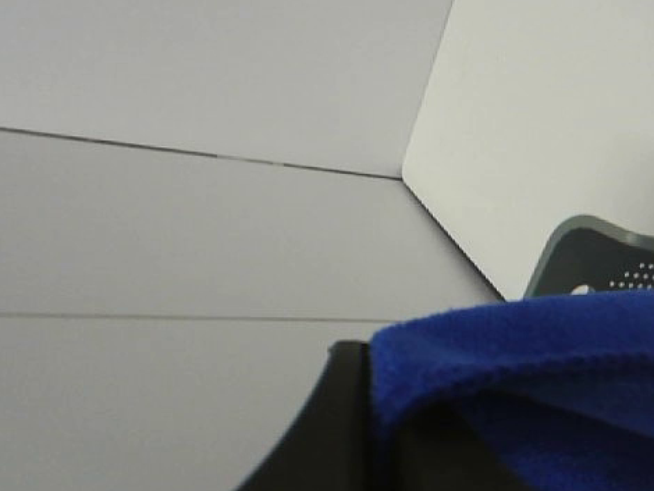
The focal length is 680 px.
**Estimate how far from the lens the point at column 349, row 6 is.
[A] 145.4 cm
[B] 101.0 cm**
B

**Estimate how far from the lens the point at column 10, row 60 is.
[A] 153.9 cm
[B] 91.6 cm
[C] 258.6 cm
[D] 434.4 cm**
B

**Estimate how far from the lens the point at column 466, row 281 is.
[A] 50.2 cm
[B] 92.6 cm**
B

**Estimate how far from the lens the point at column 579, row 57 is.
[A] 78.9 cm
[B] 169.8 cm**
A

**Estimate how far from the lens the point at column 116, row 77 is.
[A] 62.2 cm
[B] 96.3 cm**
B

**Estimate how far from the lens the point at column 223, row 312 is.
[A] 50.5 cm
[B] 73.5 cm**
B

